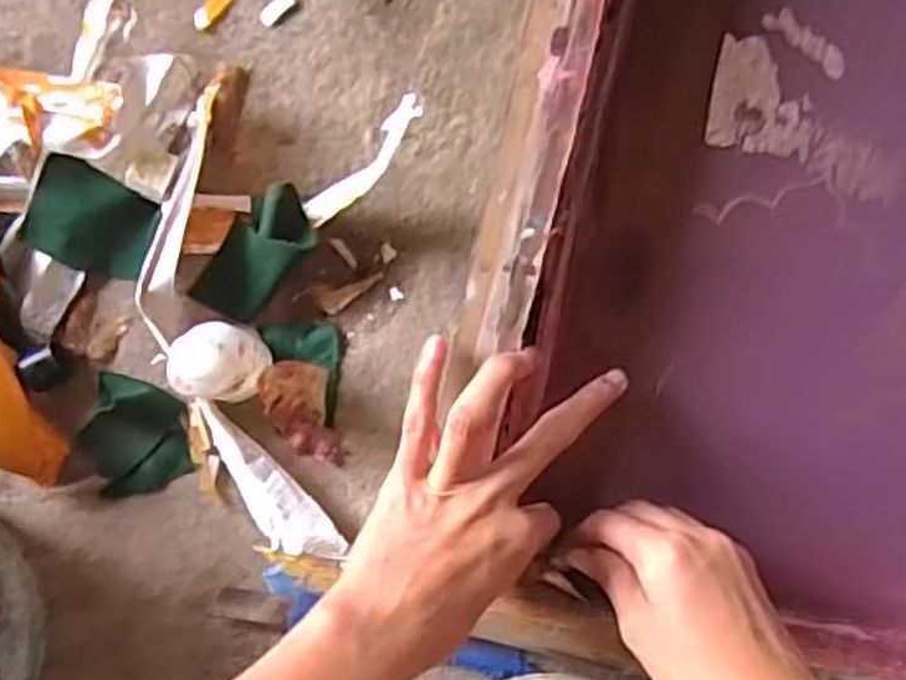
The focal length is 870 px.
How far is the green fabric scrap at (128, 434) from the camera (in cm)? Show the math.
Edge pixels: (114, 372), (114, 499)
True size ≈ 6.9 cm
Size in pixels = 499 − 372 = 127 px
Depth = focal length × true size / size in pixels = 870 × 6.9 / 127 = 47.3 cm
